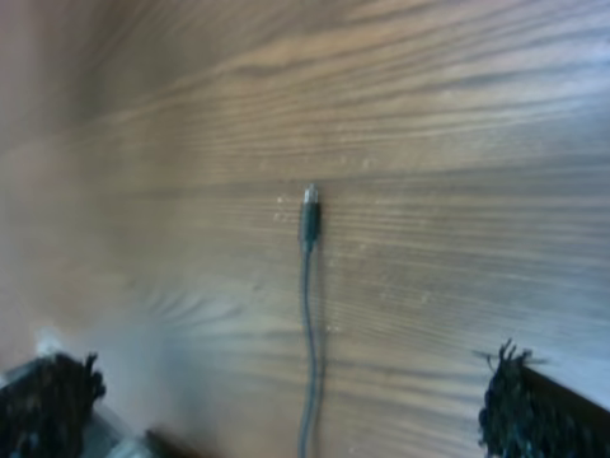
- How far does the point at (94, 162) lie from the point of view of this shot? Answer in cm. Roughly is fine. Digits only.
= 41
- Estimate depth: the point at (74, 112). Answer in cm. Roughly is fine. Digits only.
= 41
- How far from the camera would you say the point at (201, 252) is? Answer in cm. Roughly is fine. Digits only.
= 32
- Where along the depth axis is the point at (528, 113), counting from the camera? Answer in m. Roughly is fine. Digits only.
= 0.15
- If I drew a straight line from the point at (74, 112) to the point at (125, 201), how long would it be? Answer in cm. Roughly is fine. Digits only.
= 12
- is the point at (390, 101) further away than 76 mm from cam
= yes
